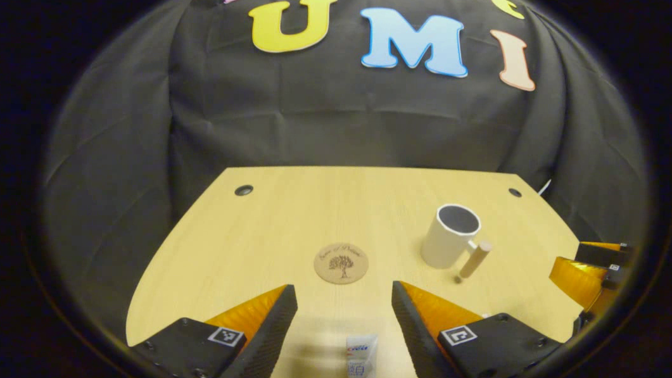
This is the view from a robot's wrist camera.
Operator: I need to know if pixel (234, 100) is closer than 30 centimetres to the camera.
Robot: nope
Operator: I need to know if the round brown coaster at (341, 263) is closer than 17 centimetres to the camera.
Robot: nope
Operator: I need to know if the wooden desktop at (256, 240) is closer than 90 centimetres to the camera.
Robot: yep
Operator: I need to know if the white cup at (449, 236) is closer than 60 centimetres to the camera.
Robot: yep
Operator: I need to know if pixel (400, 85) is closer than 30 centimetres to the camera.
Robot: nope
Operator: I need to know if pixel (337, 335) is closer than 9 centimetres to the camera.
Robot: nope
